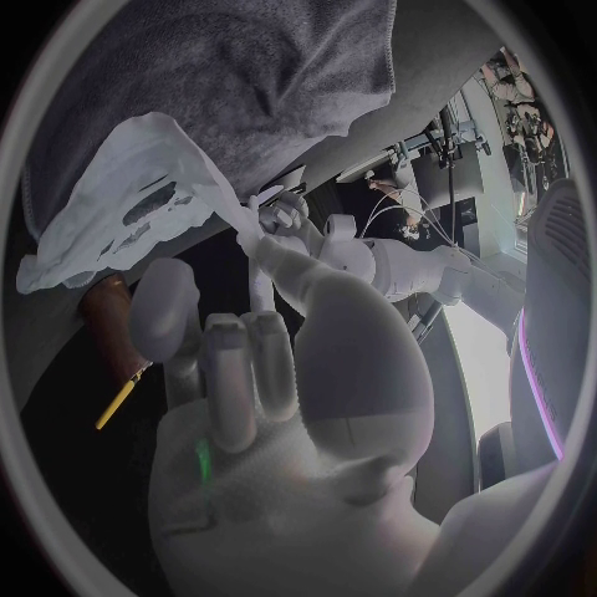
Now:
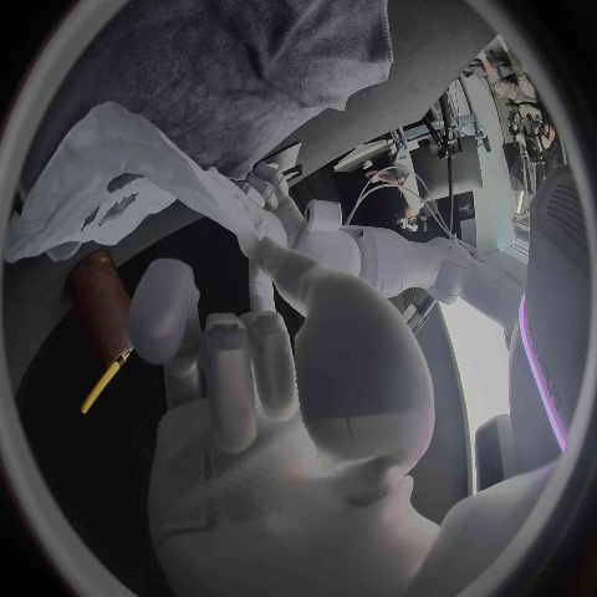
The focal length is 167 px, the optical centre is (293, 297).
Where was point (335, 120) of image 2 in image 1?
[337, 143]
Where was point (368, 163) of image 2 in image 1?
[370, 173]
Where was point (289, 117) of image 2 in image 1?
[294, 145]
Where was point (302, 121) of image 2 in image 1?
[307, 147]
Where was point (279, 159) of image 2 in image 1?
[284, 181]
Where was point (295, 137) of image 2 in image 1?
[299, 161]
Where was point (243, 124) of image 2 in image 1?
[251, 156]
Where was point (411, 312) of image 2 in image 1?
[415, 322]
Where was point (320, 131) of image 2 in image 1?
[323, 153]
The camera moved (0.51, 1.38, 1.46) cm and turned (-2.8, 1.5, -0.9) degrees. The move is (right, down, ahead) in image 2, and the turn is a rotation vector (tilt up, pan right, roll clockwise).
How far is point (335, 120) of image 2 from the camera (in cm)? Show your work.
In image 1: (337, 143)
Lens distortion: too large to triangulate
Depth by eye ≈ 24.1 cm
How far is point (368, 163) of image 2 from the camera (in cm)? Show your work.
In image 1: (370, 173)
Lens distortion: too large to triangulate
Depth by eye ≈ 144.3 cm
